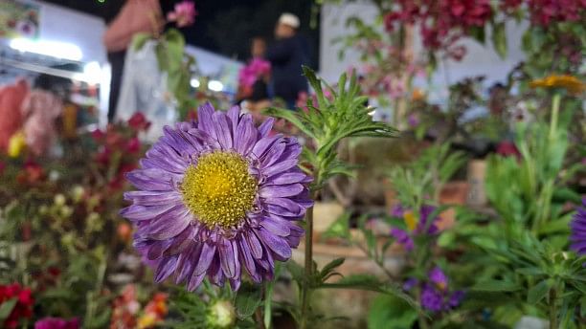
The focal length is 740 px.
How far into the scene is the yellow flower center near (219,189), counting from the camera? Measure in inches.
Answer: 10.8 inches
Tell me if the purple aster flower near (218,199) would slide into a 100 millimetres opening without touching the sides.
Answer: yes
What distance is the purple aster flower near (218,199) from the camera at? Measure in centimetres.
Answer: 27.5 centimetres
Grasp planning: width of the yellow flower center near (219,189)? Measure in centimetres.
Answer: 2.8 centimetres
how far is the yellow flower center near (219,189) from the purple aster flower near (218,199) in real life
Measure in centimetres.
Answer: 0.4 centimetres
